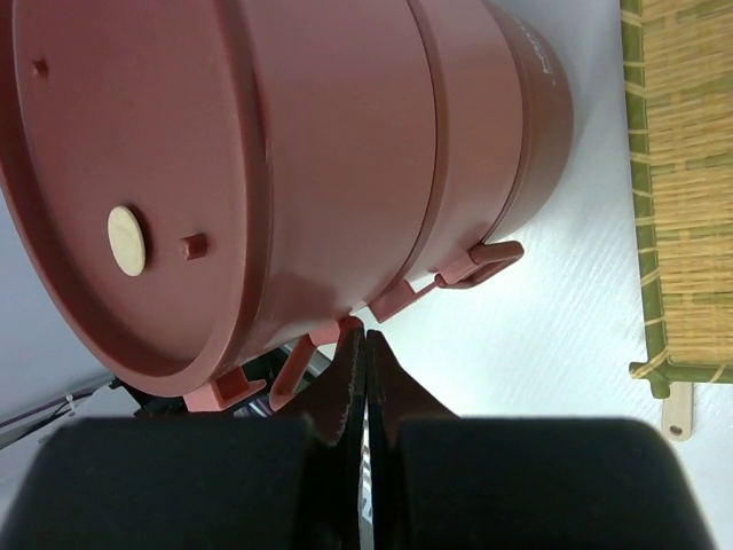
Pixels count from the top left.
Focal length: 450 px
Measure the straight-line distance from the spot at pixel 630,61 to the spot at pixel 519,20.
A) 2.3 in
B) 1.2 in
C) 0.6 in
A

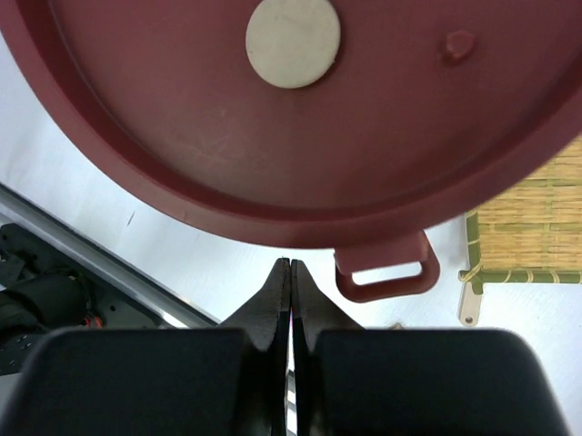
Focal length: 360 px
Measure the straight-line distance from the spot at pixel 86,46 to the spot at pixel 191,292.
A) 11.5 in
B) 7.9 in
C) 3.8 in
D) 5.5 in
A

